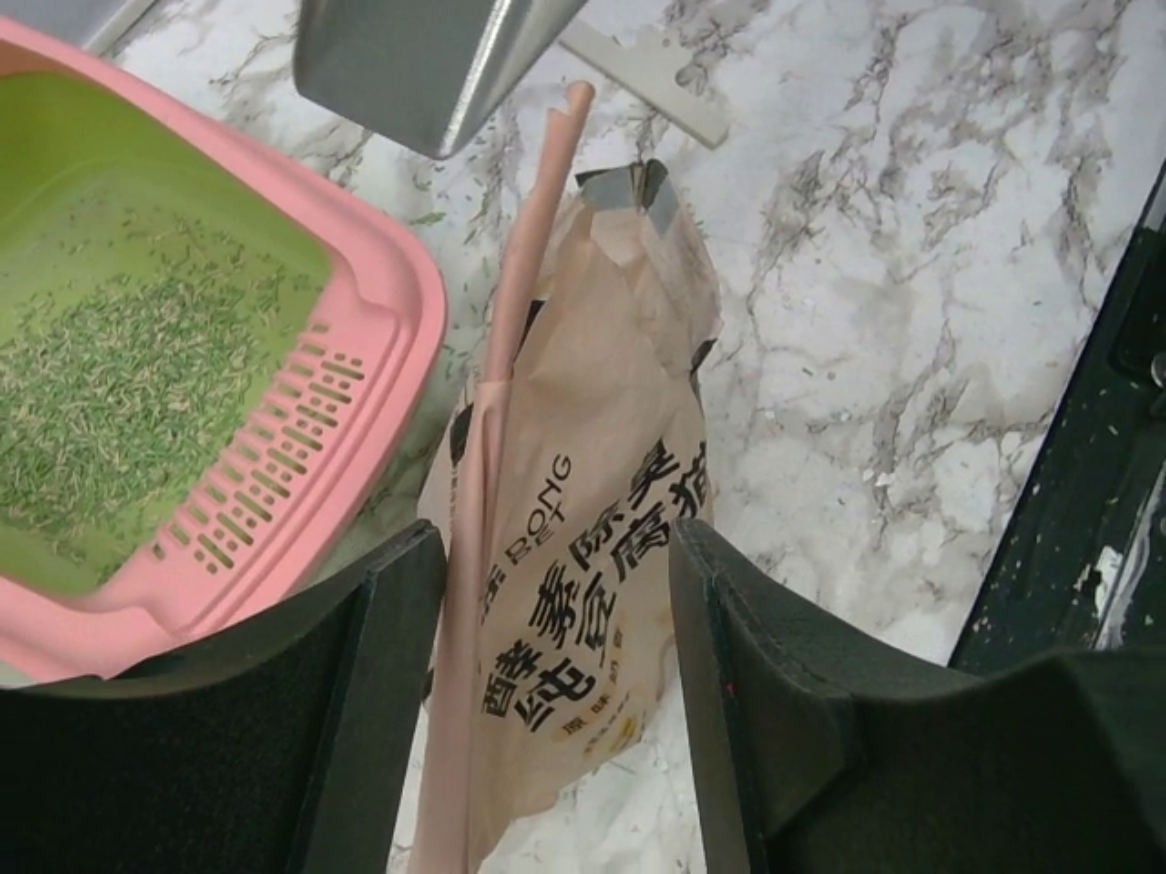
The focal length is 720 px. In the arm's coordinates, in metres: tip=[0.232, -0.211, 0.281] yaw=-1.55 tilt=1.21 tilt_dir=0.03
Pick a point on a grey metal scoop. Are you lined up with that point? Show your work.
Grey metal scoop: at (419, 71)
Spot straight below the gripper: (573, 583)
Offset right in the picture ≈ -0.043 m
Offset up in the picture ≈ 0.147 m
Picture right, in the arm's axes = (cos(yaw), sin(yaw)) = (cos(-1.55), sin(-1.55)) = (0.021, -1.000)
Picture up, in the arm's axes = (-sin(yaw), cos(yaw)) = (1.000, 0.021)
Move = offset right * picture right + offset up * picture up = -0.043 * (0.021, -1.000) + 0.147 * (1.000, 0.021) = (0.146, 0.046) m
Goal = tip + move = (0.232, -0.211) + (0.146, 0.046) = (0.378, -0.165) m
Distance to move = sqrt(0.146^2 + 0.046^2) = 0.153 m
Lined up (within 0.02 m)? 0.153 >= 0.02, so no
